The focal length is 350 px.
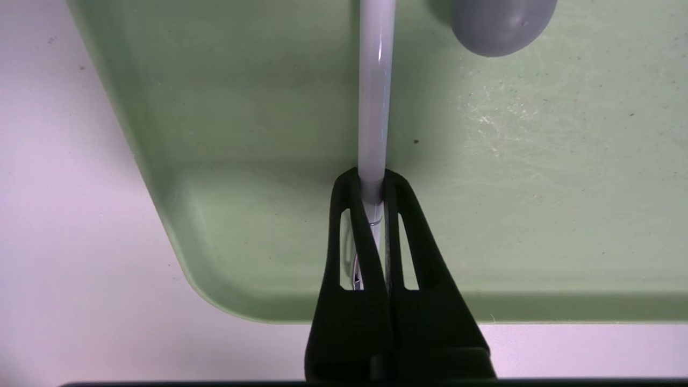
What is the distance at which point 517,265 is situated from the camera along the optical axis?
5.80 inches

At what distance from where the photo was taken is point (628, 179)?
119mm

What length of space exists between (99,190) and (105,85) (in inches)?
1.74

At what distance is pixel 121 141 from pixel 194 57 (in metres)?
0.042

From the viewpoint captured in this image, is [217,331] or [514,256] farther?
[217,331]

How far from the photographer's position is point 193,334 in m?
0.186

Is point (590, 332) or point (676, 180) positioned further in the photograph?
point (590, 332)

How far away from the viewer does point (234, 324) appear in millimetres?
179

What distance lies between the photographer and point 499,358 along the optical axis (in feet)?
0.653

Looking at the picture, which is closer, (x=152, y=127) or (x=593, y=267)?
(x=152, y=127)

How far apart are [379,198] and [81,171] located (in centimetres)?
10.5

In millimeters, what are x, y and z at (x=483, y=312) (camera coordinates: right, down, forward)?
(66, 56, 159)

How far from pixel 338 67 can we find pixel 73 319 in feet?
0.621

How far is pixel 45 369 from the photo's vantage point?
0.695 feet

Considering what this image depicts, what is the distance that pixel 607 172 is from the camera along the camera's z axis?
0.386 feet

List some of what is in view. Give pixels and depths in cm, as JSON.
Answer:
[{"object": "thin white plastic pen", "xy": [373, 97], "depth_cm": 9.8}]

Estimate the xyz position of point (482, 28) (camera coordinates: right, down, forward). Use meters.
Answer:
(0.032, -0.037, 0.078)

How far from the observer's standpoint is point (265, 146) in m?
0.113
